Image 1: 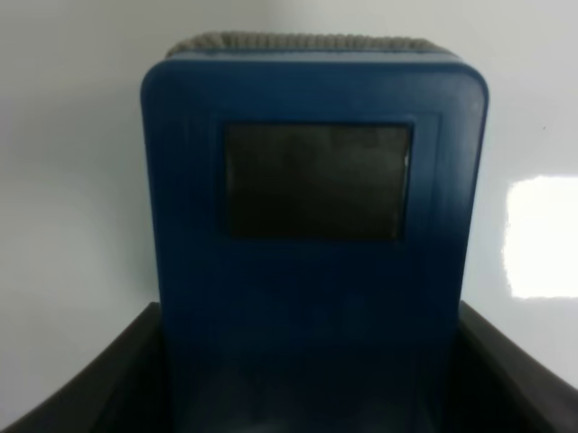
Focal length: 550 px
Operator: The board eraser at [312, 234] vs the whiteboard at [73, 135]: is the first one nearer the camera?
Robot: yes
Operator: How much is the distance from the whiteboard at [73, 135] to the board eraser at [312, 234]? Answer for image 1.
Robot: 12 cm
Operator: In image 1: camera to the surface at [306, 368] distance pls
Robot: 10 cm
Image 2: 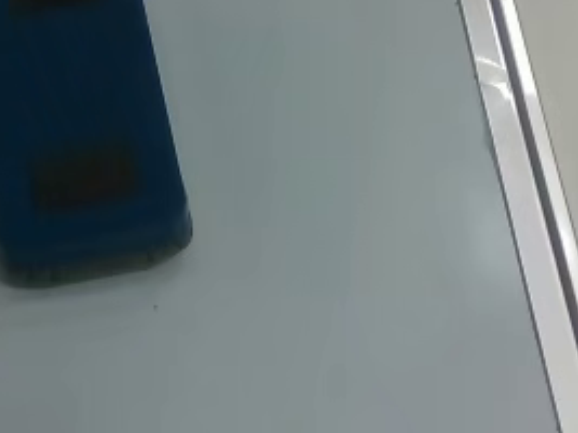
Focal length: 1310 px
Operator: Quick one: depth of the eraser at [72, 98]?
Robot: 39 cm
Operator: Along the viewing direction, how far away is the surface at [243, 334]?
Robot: 38 cm
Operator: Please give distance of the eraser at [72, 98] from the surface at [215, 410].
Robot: 10 cm
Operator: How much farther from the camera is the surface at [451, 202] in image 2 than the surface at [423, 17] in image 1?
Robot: 25 cm
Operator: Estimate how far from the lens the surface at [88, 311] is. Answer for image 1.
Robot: 19 cm
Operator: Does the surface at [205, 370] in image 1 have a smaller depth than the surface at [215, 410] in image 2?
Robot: yes
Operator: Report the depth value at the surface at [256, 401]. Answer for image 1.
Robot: 10 cm
